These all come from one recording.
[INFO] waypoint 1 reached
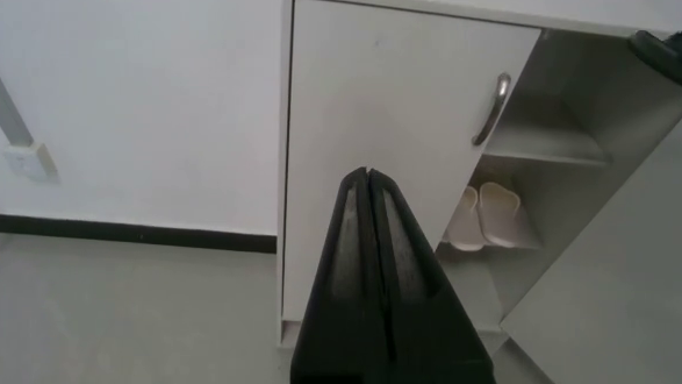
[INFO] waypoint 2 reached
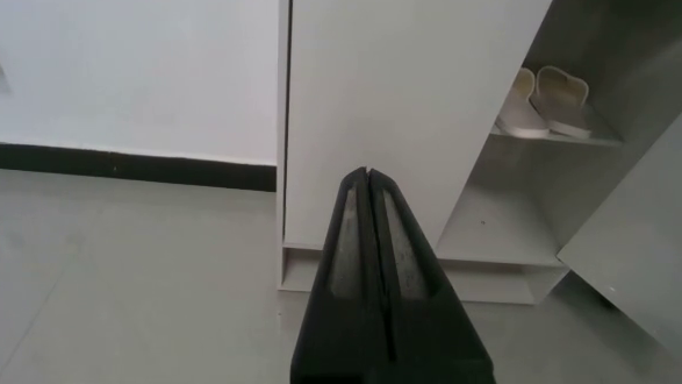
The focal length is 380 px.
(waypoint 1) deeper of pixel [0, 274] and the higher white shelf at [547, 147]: pixel [0, 274]
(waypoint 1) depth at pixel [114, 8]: 69.8 cm
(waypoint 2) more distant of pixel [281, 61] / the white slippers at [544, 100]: the white slippers at [544, 100]
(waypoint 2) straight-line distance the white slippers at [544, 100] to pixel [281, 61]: 48.1 cm
